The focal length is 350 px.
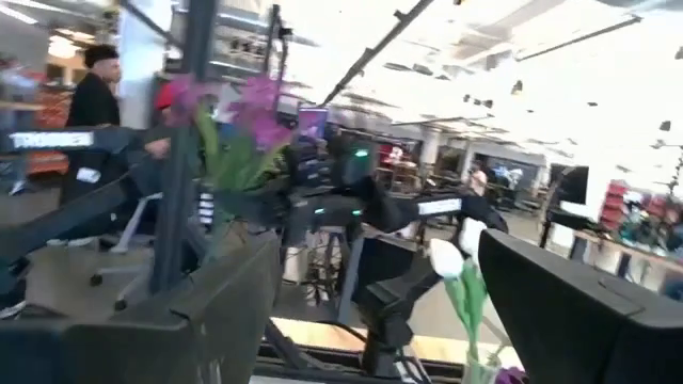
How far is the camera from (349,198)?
0.49 meters

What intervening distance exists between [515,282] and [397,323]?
0.52m

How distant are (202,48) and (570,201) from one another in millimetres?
3899

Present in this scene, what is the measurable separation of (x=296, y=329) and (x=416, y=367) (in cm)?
24.3

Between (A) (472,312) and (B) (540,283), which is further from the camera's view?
(A) (472,312)

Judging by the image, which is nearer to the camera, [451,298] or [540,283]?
[540,283]

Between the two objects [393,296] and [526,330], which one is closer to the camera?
[526,330]

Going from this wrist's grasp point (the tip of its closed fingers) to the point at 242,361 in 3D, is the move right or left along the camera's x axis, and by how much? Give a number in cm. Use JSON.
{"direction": "left", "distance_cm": 3.3}

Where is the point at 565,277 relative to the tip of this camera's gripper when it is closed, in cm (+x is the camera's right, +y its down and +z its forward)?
(3.6, 0.0, -3.8)

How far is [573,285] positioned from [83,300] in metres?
2.62

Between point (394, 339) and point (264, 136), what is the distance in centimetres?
39.1

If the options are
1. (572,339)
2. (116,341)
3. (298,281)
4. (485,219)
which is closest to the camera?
(116,341)

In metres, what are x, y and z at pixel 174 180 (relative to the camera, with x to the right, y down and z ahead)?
(-0.239, -0.013, 0.497)

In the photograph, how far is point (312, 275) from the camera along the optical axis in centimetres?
264.2

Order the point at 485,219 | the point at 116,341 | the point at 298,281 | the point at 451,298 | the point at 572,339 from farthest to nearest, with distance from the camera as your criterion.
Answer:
the point at 298,281 → the point at 485,219 → the point at 451,298 → the point at 572,339 → the point at 116,341

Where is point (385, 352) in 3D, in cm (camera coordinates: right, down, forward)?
(7.7, 27.4, 57.8)

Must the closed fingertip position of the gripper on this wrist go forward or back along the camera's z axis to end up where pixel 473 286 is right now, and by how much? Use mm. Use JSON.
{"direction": "forward", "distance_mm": 291}

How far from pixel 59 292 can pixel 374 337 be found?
2.36m

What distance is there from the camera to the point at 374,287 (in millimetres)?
603

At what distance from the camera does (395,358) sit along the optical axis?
585 millimetres

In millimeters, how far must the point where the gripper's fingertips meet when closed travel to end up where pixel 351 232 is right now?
405

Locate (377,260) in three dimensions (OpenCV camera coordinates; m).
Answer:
(0.236, 0.452, 2.189)

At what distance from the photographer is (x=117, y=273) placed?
2441 mm

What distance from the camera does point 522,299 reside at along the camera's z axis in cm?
8.3

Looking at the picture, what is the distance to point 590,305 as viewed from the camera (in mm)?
63

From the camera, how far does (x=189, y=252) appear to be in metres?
0.53

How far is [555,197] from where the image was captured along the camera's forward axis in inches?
138.73
